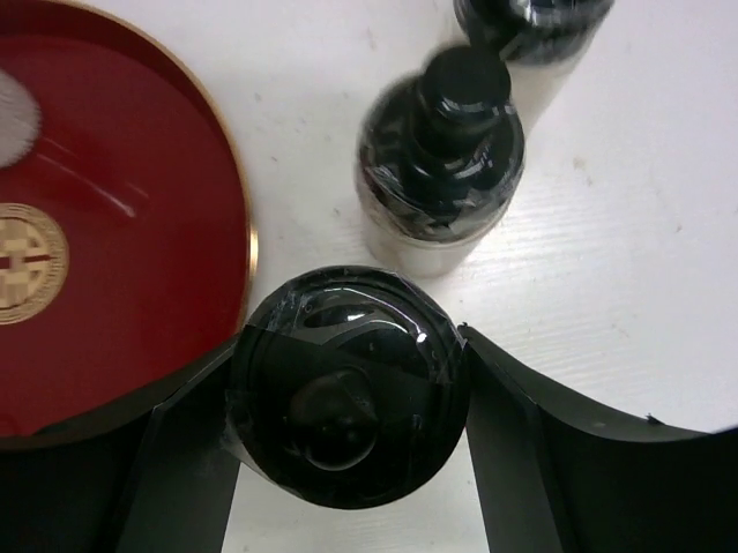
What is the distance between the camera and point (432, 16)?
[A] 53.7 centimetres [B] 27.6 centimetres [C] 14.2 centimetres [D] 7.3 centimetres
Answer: B
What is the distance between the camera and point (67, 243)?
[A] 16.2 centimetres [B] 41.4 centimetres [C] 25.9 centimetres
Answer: C
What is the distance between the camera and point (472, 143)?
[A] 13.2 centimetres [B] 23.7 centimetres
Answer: A
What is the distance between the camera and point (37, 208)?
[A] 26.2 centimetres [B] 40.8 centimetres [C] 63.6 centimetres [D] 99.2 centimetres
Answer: A
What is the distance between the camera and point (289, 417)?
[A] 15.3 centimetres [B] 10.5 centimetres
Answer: B
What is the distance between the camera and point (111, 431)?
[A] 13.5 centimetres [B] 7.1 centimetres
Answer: B
